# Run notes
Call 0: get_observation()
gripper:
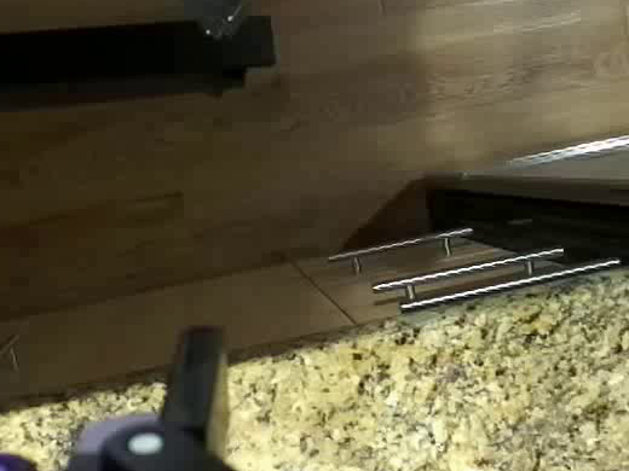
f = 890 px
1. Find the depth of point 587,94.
1.55 m
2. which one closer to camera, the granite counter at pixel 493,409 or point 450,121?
the granite counter at pixel 493,409
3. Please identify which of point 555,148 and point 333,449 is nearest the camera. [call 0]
point 333,449
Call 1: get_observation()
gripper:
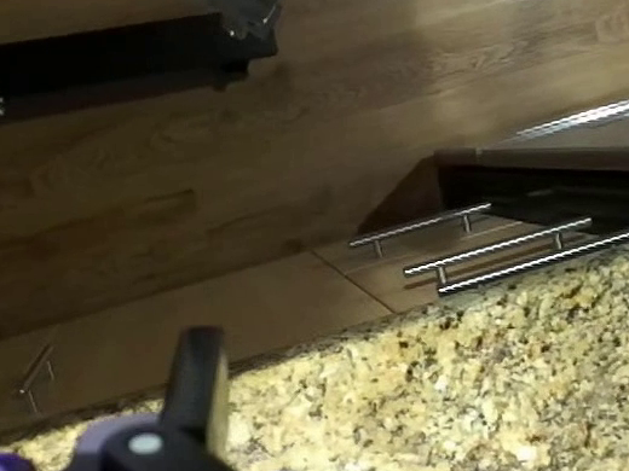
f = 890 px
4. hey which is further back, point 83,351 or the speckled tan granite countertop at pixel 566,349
point 83,351
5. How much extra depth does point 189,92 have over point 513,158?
0.29 m
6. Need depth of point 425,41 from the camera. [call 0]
1.50 m
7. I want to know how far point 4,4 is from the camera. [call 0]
1.37 m
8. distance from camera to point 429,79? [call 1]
1.51 m
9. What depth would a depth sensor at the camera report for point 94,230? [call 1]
1.45 m
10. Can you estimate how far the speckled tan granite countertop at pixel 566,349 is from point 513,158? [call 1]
0.51 m
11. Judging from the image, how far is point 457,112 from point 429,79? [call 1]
0.07 m
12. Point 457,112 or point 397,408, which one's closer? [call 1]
point 397,408
